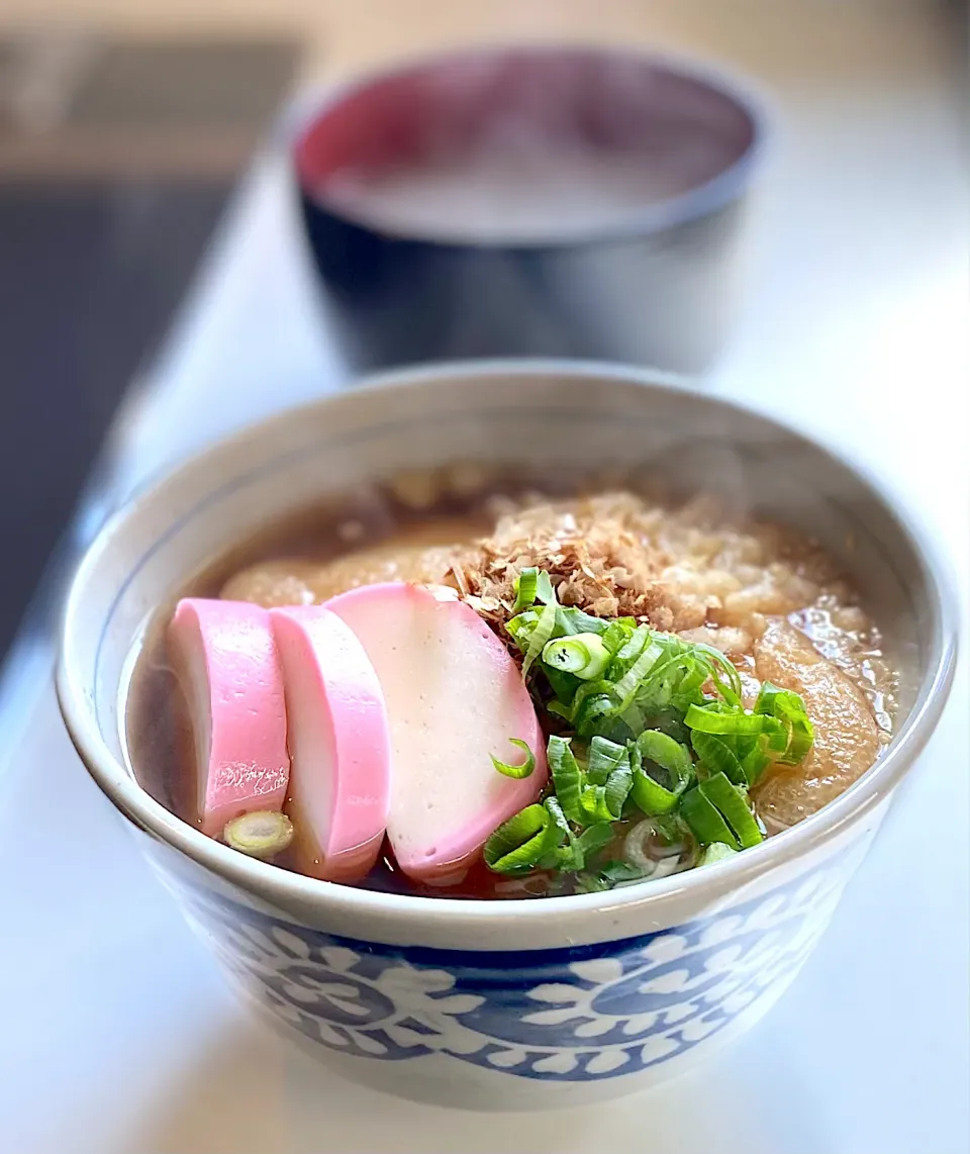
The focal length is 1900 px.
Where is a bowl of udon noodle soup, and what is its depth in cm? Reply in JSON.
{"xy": [507, 715], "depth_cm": 32.9}
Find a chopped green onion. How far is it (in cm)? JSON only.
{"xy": [565, 777], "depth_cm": 31.6}
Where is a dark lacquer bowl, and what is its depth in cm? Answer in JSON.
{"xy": [528, 206], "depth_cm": 52.3}
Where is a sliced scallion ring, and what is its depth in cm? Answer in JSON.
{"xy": [733, 809], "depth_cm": 31.3}
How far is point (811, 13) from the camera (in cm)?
71.6
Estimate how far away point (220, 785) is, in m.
0.334
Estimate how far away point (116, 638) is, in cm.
36.6
